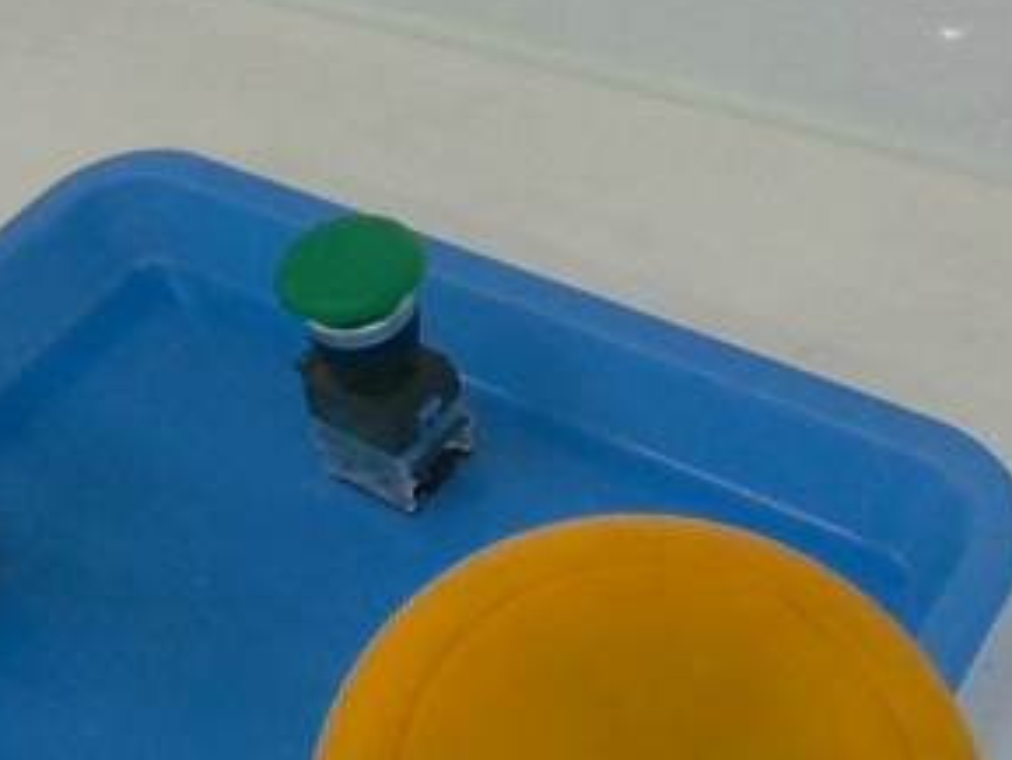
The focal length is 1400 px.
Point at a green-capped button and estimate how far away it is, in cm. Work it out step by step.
Position in the image: (348, 274)
Opposite edges: (276, 292), (421, 251)
Size in the image = sqrt((421 - 276)^2 + (292 - 251)^2) = 151 px
Real size: about 3.6 cm
Distance from the camera = focal length * real size / size in the image = 1400 * 3.6 / 151 = 33.4 cm
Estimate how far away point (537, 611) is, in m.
0.078
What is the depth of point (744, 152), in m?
0.476
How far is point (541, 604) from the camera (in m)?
0.078
